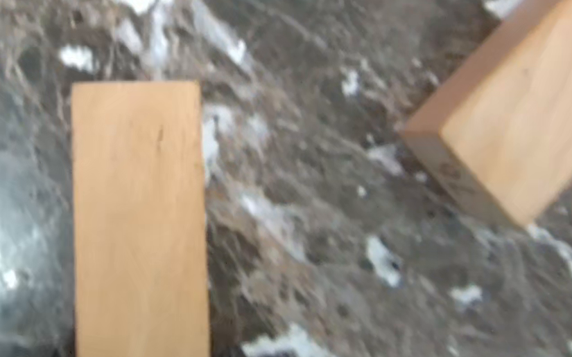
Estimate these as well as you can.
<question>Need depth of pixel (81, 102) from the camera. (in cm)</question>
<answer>7.8</answer>
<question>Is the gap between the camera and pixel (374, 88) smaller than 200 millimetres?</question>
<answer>Yes</answer>
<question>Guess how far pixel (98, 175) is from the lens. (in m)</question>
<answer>0.079</answer>
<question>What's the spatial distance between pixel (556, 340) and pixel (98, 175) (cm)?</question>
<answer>10.7</answer>
